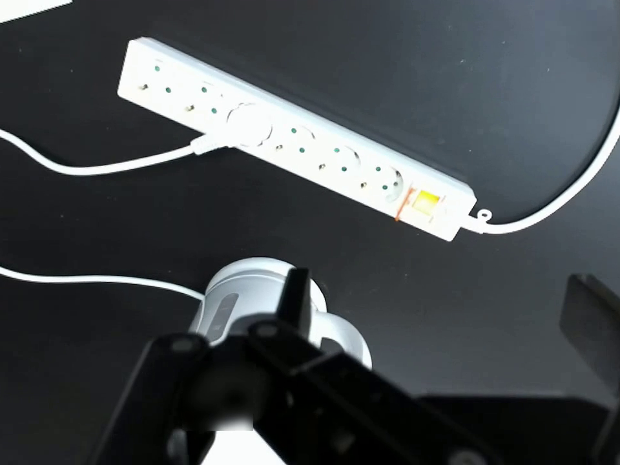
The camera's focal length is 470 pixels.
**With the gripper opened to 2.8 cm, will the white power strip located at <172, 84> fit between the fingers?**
nope

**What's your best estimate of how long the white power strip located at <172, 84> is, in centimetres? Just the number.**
32.9

